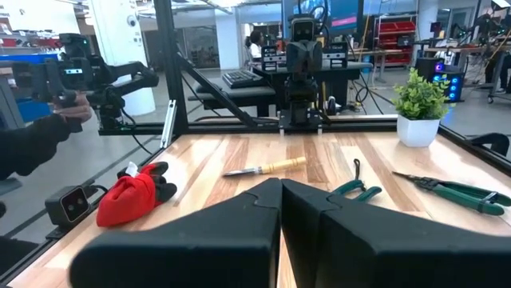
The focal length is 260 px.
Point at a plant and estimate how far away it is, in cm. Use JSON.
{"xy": [419, 102], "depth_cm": 56.4}
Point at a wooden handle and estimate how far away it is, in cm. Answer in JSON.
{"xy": [286, 164], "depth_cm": 52.9}
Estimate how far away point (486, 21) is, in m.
3.632
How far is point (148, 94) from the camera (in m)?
4.017
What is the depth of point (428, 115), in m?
0.571
